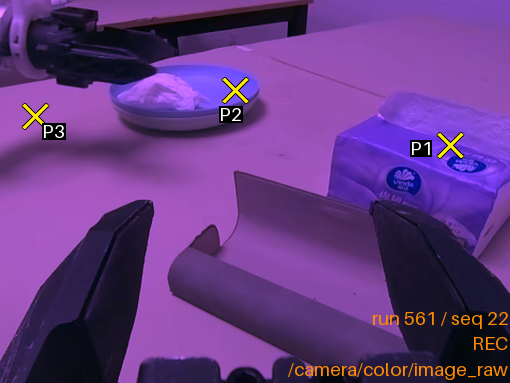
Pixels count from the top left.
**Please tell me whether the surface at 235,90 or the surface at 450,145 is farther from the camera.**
The surface at 235,90 is the farther one.

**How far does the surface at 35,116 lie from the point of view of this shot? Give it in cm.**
Around 51.5cm.

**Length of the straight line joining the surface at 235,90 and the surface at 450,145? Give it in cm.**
~31.8cm

